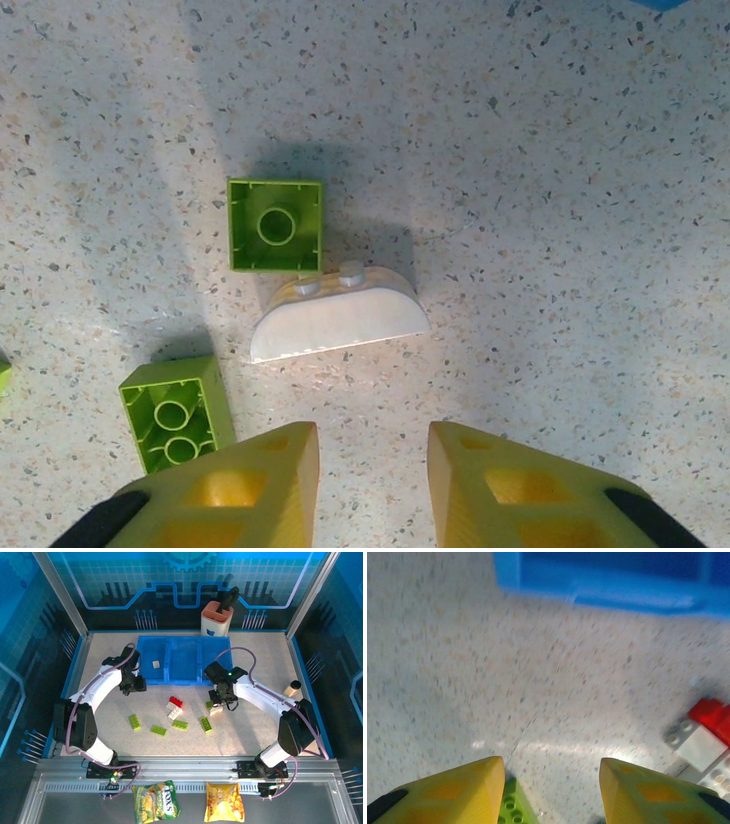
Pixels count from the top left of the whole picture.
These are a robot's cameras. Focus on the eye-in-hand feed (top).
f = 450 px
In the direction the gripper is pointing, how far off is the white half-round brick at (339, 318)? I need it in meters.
0.062
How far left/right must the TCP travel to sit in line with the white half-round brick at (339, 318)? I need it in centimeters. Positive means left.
+1.1
